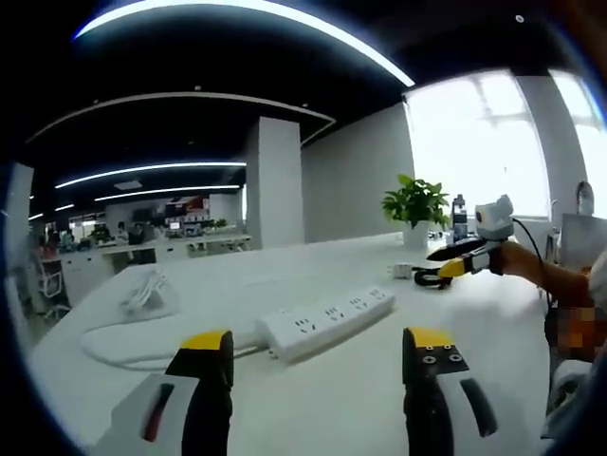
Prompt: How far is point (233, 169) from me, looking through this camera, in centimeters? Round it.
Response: Looks like 486 cm.

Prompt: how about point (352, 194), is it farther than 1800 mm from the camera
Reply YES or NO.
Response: YES

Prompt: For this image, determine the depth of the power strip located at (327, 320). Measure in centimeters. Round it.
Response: About 23 cm.

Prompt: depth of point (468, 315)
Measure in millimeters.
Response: Somewhere near 226 mm.

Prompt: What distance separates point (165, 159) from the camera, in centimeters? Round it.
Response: Depth: 343 cm.

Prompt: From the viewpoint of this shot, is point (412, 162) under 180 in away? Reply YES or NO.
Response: YES

